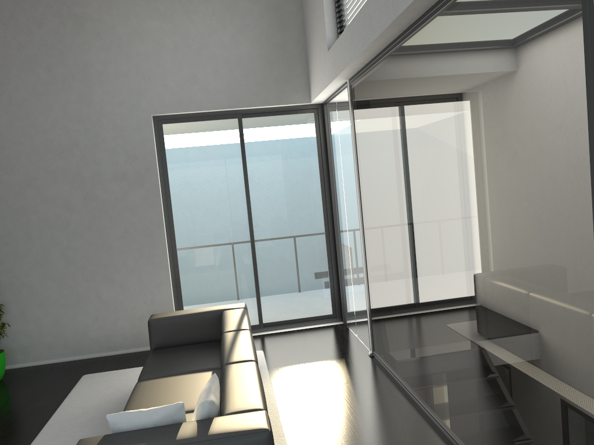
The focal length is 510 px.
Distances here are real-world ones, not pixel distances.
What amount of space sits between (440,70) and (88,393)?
163 inches

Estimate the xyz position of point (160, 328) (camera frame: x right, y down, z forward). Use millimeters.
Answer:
(-1252, 970, 4714)

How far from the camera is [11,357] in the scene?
229 inches

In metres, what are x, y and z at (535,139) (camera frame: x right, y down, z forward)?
(0.98, -0.34, 2.12)

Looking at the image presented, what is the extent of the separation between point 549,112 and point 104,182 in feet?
16.3

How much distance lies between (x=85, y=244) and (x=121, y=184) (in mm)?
791

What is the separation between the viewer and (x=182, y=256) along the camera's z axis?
611 cm

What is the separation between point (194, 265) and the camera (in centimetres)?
614

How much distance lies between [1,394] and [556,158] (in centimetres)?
527

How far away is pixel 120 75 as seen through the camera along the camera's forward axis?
5787 mm

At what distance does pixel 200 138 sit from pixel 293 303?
2.28m

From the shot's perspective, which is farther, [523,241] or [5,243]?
[5,243]

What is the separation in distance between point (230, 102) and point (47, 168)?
2173mm

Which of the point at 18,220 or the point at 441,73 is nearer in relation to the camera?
the point at 441,73

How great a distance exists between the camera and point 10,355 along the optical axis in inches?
229

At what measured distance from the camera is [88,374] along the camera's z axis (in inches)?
211

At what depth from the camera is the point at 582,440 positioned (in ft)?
6.63

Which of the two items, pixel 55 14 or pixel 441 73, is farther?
pixel 55 14

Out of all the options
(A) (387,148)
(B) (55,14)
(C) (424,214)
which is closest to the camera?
(C) (424,214)

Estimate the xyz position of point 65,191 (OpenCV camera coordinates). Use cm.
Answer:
(-260, -35, 578)

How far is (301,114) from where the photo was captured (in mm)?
6227

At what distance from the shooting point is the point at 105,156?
229 inches

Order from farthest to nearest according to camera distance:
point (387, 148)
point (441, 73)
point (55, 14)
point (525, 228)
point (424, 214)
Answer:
1. point (55, 14)
2. point (387, 148)
3. point (424, 214)
4. point (441, 73)
5. point (525, 228)
